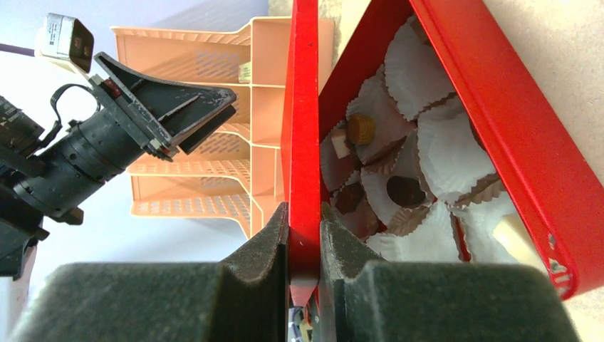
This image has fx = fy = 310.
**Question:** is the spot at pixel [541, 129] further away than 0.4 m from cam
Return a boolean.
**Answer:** false

